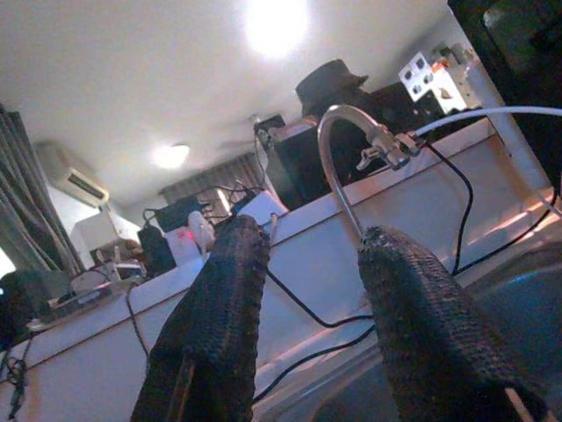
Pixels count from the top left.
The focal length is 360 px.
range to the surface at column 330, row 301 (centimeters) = 55.9
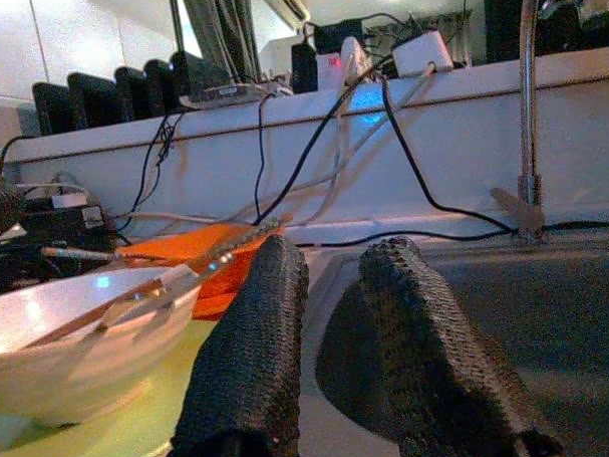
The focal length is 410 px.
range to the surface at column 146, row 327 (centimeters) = 20.8
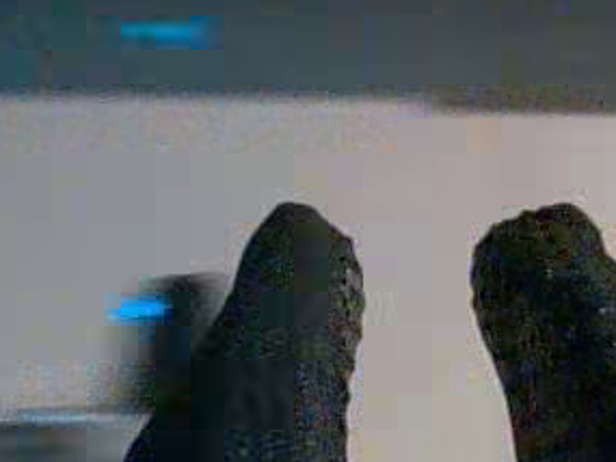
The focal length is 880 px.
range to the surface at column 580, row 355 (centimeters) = 7.1
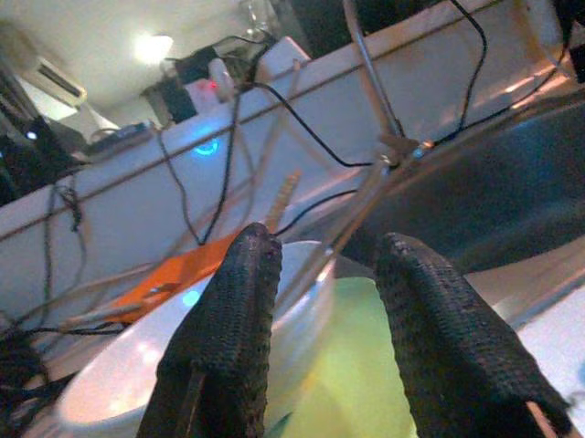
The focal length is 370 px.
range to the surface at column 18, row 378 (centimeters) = 44.5
